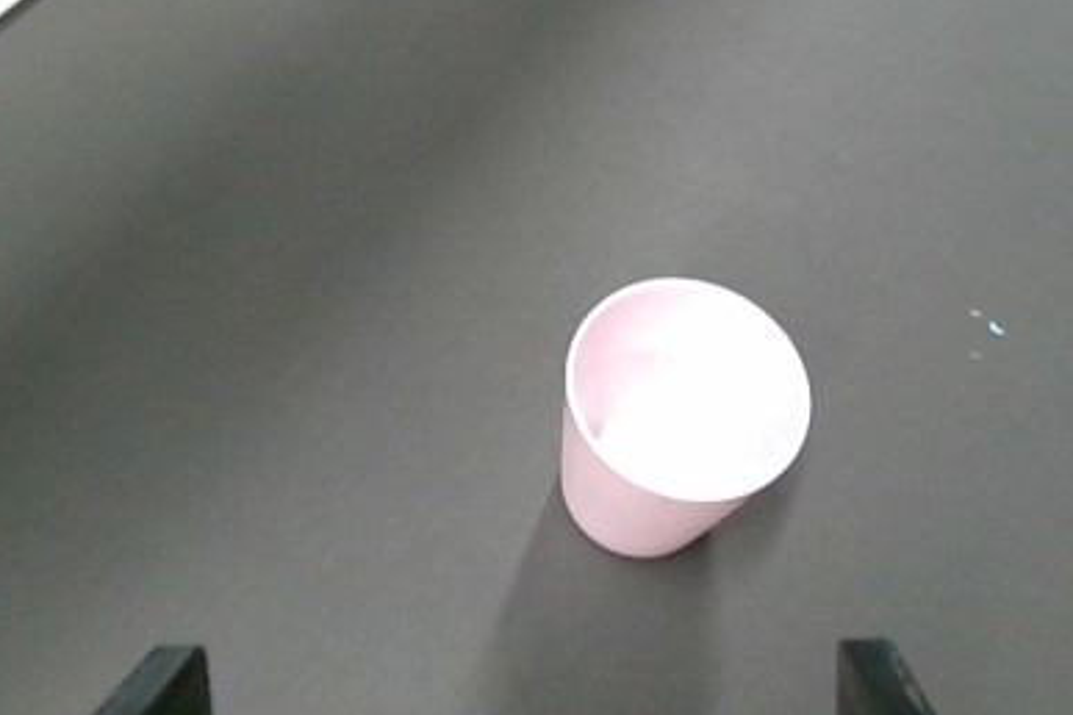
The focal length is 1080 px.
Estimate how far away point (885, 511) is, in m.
0.410
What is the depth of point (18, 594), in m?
0.340
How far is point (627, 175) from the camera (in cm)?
47.5
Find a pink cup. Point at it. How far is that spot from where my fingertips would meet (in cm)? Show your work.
Where the fingertips would meet: at (529, 714), depth ~ 16.4 cm
Pink cup: at (680, 419), depth ~ 39.7 cm
Ahead = object depth - fingertip depth = 39.7 - 16.4 = 23.3 cm
Right of the fingertips ~ 4.1 cm
Down from the fingertips ~ -2.1 cm
Distance = sqrt(ahead**2 + right**2 + down**2) = sqrt(23.3**2 + 4.1**2 + (-2.1)**2) = 23.8 cm
